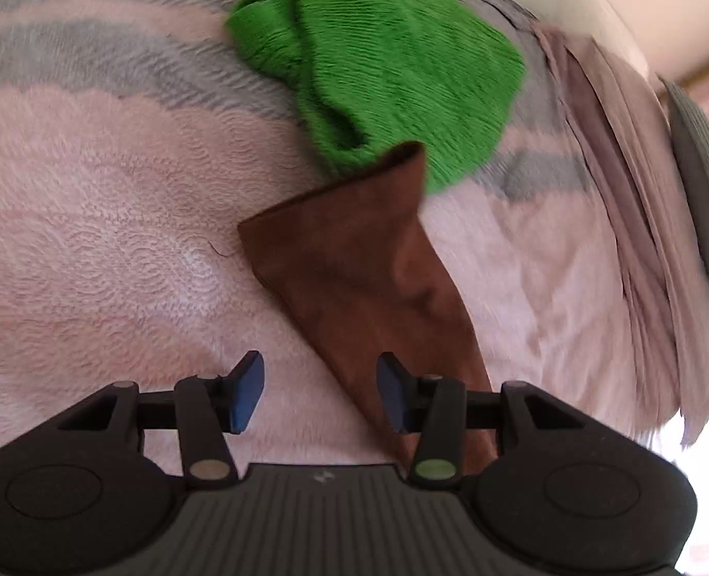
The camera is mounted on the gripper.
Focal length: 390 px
How far does the camera sit from the point at <387, 161>? I need it in inches. -> 6.2in
At what distance from the camera does the brown sleeve at <360, 274> appear? I need it in inches. -> 6.7in
Give me the depth of the crumpled green knit at <386, 68>. I need it in inches. -> 8.0in
I want to know how far the brown sleeve at <360, 274> is from the crumpled green knit at <386, 68>. I need it in inches. -> 5.1in
Is the point at <460, 197> more in the foreground than the point at <94, 491>? (Y/N) -> N
Tell me how far into the scene the point at <2, 304> sits, measured from the camera. I need it in inches. -> 3.9in
Estimate depth: the point at <361, 363>. I need it in inches. -> 7.1in
Compute the depth of the point at <138, 18> in camera coordinates. I need it in inches. -> 6.3in
